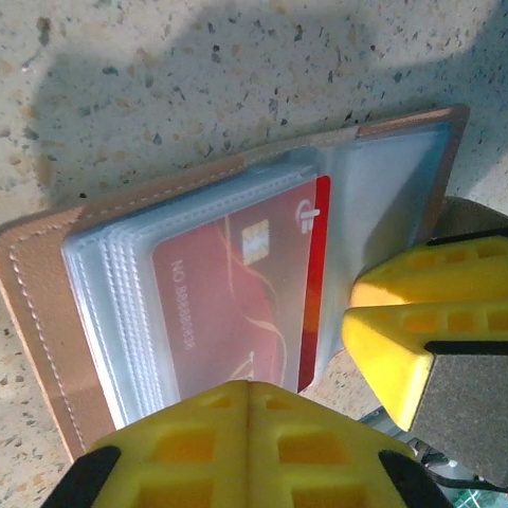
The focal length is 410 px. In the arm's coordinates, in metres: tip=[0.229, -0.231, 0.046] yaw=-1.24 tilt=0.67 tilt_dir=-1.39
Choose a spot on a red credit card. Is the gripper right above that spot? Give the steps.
Red credit card: at (234, 274)
Going straight down, the gripper lands at: (202, 355)
Gap right in the image ≈ 0.012 m
Gap up in the image ≈ 0.019 m
Image right, in the arm's axes = (cos(yaw), sin(yaw)) = (cos(-1.24), sin(-1.24)) = (0.325, -0.946)
Image up, in the arm's axes = (-sin(yaw), cos(yaw)) = (0.946, 0.325)
Move = gap right * image right + gap up * image up = 0.012 * (0.325, -0.946) + 0.019 * (0.946, 0.325) = (0.022, -0.005) m
Goal = tip + move = (0.229, -0.231) + (0.022, -0.005) = (0.251, -0.236) m
Length of the move = sqrt(0.022^2 + (-0.005)^2) = 0.023 m
Lined up (within 0.02 m)? 0.023 >= 0.02, so no
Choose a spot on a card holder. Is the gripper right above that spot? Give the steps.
Card holder: at (386, 168)
Going straight down, the gripper lands at: (202, 355)
Gap right in the image ≈ 0.082 m
Gap up in the image ≈ 0.028 m
Image right, in the arm's axes = (cos(yaw), sin(yaw)) = (cos(-1.24), sin(-1.24)) = (0.325, -0.946)
Image up, in the arm's axes = (-sin(yaw), cos(yaw)) = (0.946, 0.325)
Move = gap right * image right + gap up * image up = 0.082 * (0.325, -0.946) + 0.028 * (0.946, 0.325) = (0.053, -0.068) m
Goal = tip + move = (0.229, -0.231) + (0.053, -0.068) = (0.282, -0.299) m
Length of the move = sqrt(0.053^2 + (-0.068)^2) = 0.086 m
Lined up (within 0.02 m)? 0.086 >= 0.02, so no
